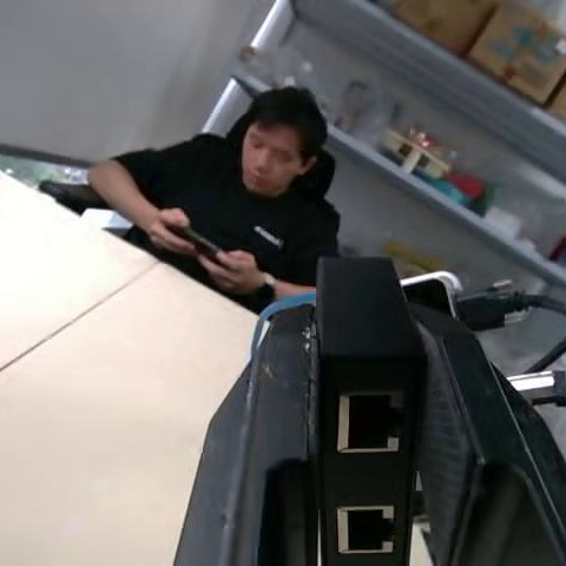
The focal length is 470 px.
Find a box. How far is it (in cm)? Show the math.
Location: (521, 47)
Edges: (487, 26), (564, 75)
Apparent size = sqrt((564 - 487)^2 + (75 - 26)^2) = 91 px
Real size: about 26.8 cm
Distance = focal length * real size / apparent size = 470 * 26.8 / 91 = 138.4 cm
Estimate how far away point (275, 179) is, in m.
1.026
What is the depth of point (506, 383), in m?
0.070
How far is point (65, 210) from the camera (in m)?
0.649
